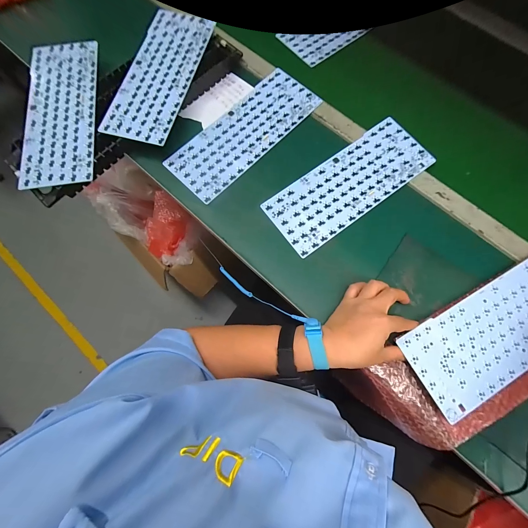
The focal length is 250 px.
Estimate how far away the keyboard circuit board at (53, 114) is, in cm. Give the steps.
Edges: (60, 43), (55, 186)
Real span ≈ 25.8 cm
Span in pixels = √((60 - 55)² + (186 - 43)²) = 143 px
Distance = focal length × real span / span in pixels = 250 × 25.8 / 143 = 45.1 cm
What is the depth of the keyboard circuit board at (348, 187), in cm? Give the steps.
Edges: (281, 234), (413, 138)
Real span ≈ 28.9 cm
Span in pixels = √((413 - 281)² + (234 - 138)²) = 163 px
Distance = focal length × real span / span in pixels = 250 × 28.9 / 163 = 44.3 cm
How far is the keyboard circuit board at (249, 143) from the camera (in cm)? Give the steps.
Edges: (183, 184), (299, 83)
Real span ≈ 29.1 cm
Span in pixels = √((299 - 183)² + (184 - 83)²) = 154 px
Distance = focal length × real span / span in pixels = 250 × 29.1 / 154 = 47.2 cm
